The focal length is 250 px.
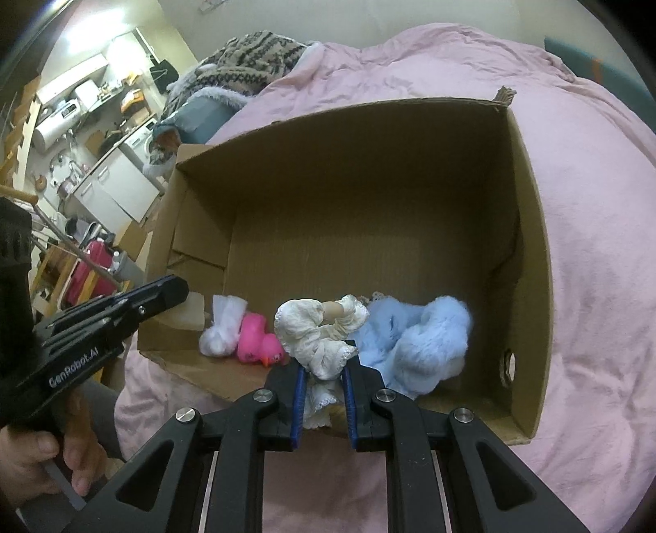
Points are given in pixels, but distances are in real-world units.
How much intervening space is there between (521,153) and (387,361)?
0.140 metres

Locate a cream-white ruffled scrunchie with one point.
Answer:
(317, 328)

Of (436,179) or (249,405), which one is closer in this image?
(249,405)

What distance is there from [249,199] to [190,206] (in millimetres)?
71

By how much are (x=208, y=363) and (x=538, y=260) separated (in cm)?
23.7

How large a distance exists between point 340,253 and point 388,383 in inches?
5.05

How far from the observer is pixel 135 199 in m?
1.937

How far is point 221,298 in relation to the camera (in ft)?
0.768

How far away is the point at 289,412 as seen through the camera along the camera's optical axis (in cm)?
7.5

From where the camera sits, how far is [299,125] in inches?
5.90

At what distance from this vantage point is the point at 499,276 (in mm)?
153

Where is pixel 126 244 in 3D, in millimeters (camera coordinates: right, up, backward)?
(-1635, 329, -1574)

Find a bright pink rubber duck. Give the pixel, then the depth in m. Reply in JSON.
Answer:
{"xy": [258, 338], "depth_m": 0.206}

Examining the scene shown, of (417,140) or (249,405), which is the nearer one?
(249,405)

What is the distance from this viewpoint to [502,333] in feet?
0.459

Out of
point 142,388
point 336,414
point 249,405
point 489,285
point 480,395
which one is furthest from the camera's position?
point 142,388

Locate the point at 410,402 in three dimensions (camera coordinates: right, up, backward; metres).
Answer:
(0.028, -0.039, -0.074)

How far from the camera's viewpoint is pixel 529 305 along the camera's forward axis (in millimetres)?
98

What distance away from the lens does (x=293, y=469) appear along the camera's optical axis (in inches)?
6.48
